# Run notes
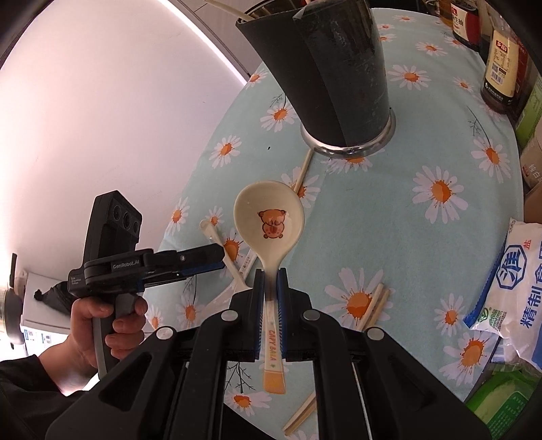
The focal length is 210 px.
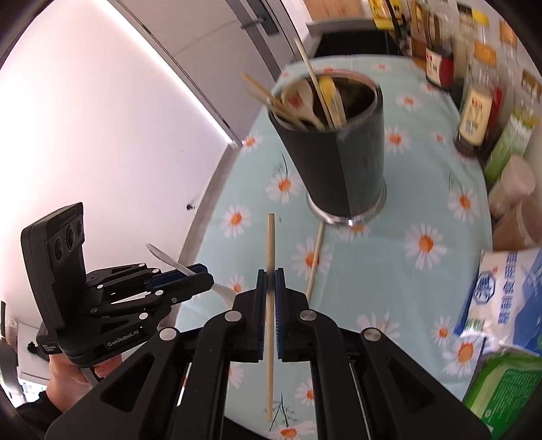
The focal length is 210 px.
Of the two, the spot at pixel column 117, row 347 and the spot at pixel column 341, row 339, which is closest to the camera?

The spot at pixel column 341, row 339

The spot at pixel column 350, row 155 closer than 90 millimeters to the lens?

No

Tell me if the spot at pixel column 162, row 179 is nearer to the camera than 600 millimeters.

No

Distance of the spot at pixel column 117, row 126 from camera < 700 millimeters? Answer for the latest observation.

No

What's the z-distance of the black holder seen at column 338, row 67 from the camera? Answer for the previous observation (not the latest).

111 millimeters

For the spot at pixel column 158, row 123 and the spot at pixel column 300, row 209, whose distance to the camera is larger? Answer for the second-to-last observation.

The spot at pixel column 158, row 123

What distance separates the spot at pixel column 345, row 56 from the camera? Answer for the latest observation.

458 millimeters

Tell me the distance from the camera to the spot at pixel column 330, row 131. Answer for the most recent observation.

135 millimeters

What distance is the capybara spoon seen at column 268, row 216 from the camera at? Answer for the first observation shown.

120 millimeters

